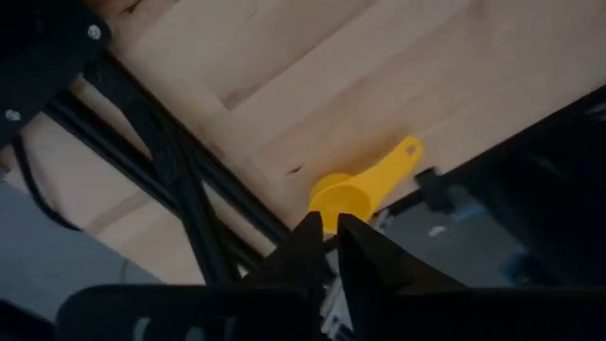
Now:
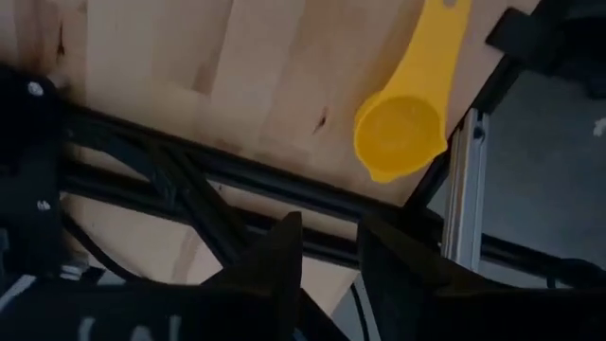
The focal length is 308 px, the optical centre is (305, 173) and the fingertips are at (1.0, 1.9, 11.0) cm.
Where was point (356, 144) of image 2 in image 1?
[314, 200]
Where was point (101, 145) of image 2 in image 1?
[122, 103]
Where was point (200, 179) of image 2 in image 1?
[196, 175]
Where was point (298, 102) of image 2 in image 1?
[288, 151]
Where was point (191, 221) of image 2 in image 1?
[178, 206]
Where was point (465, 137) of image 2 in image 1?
[375, 222]
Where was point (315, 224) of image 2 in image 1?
[246, 235]
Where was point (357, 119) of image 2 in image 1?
[322, 186]
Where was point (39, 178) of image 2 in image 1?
[32, 94]
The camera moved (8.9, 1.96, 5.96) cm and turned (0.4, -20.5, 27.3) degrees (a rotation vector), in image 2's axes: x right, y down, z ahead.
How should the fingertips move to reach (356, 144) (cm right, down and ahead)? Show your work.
Same point in image 1: (314, 200)
Lens distortion: small
Without the rotation = (314, 200) rotated by (-0.4, 20.5, -27.3) degrees = (440, 169)
Shift in x = 440 - 356 = 84 px
Pixels from centre = 440 - 305 = 135 px
Depth = (focal length * move right - pixels from centre * move ahead) / shift = (308 * 8.9 - 135 * 5.96) / 84 = (2741.2 - 804.6) / 84 = 1936.6 / 84 = 23.1 cm
Right of the camera = (x - centre x) * depth / focal length = (356 - 305) * 23.1 / 308 = 3.8 cm
Down from the camera = (y - centre y) * depth / focal length = (144 - 173) * 23.1 / 308 = -2.2 cm
From the fingertips = (right, down, depth) - fingertips = (3.8, -2.2, 23.1) - (1.0, 1.9, 11.0) = (2.8, -4.1, 12.1) cm
Would closing now pinch that exact spot? no
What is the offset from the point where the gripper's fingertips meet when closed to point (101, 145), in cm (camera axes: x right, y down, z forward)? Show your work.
Same point in image 1: (122, 103)
Lens distortion: small
Without the rotation = (122, 103) rotated by (-0.4, 20.5, -27.3) degrees = (237, 170)
Shift in x = 237 - 101 = 136 px
Pixels from centre = 237 - 305 = -68 px
Depth = (focal length * move right - pixels from centre * move ahead) / shift = (308 * 8.9 - (-68) * 5.96) / 136 = (2741.2 - (-405.28)) / 136 = 3146.48 / 136 = 23.1 cm
Right of the camera ~ -15.5 cm
Down from the camera ~ -2.2 cm
From the fingertips = (right, down, depth) - fingertips = (-15.5, -2.2, 23.1) - (1.0, 1.9, 11.0) = (-16.5, -4.1, 12.1) cm
Would closing now pinch that exact spot? no
